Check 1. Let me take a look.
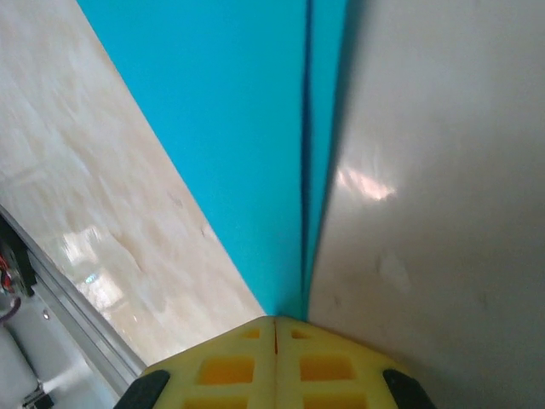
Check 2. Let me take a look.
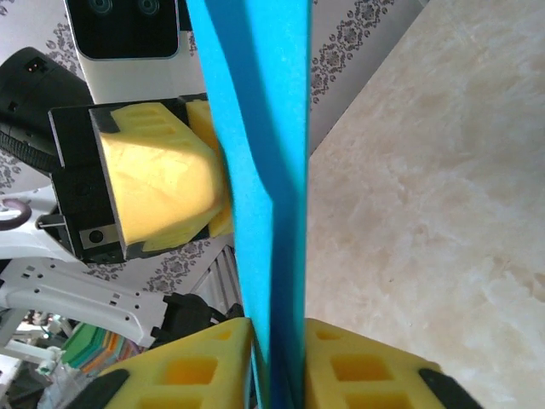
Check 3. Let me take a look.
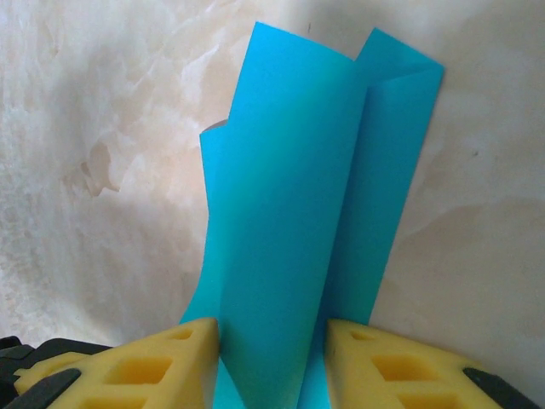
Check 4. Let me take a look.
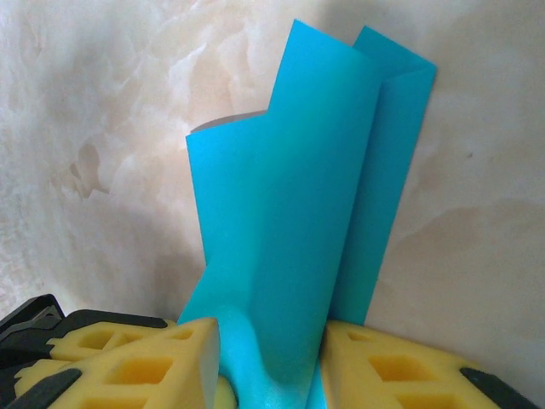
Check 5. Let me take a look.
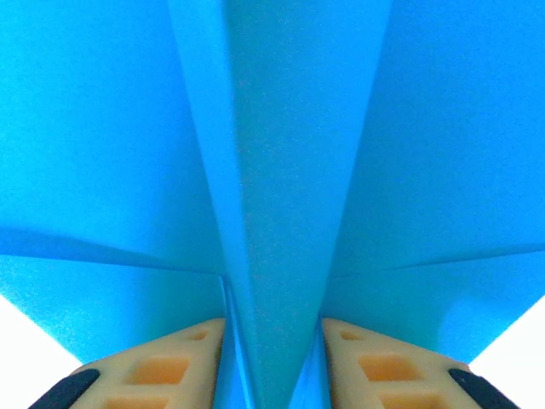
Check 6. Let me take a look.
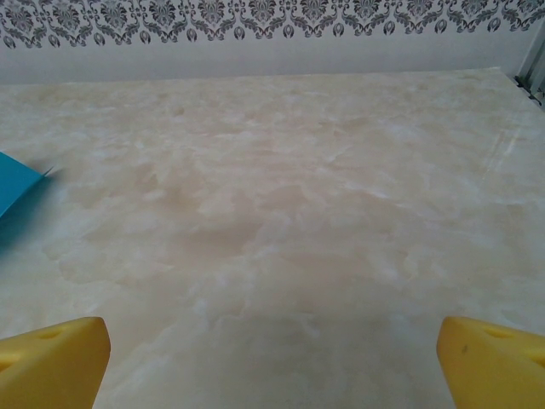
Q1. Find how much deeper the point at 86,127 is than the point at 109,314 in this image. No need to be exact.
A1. That's about 150 millimeters.

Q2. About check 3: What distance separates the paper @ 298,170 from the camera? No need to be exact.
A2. It's roughly 76 millimeters from the lens.

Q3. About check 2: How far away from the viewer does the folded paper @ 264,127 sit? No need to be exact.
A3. About 62 millimeters.

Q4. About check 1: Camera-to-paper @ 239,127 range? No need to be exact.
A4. Roughly 76 millimeters.

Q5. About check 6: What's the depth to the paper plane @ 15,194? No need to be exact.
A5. Approximately 245 millimeters.

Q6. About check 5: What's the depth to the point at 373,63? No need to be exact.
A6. Roughly 60 millimeters.

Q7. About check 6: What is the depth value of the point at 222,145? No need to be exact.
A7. Around 313 millimeters.

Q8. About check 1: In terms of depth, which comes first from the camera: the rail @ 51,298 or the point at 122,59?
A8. The point at 122,59 is closer.

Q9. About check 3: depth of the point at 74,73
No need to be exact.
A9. It's about 178 millimeters away.

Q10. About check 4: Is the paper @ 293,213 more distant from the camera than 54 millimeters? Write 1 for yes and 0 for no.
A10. 1

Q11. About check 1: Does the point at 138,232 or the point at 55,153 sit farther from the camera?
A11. Looks like the point at 55,153.

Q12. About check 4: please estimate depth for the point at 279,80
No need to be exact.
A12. Somewhere near 74 millimeters.

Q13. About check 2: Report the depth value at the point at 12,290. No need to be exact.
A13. About 388 millimeters.

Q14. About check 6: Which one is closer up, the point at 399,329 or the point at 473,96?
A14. The point at 399,329 is closer to the camera.

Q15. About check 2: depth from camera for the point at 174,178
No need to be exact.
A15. It's roughly 91 millimeters from the lens.

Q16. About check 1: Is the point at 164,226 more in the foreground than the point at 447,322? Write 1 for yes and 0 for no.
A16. 0

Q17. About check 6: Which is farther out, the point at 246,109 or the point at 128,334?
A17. The point at 246,109 is farther.

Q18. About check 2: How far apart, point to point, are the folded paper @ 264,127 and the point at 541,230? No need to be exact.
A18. Looks like 327 millimeters.

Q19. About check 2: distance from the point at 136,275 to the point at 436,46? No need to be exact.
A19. My estimate is 762 millimeters.

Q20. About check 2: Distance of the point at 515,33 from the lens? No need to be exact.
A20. The camera is 437 millimeters from the point at 515,33.

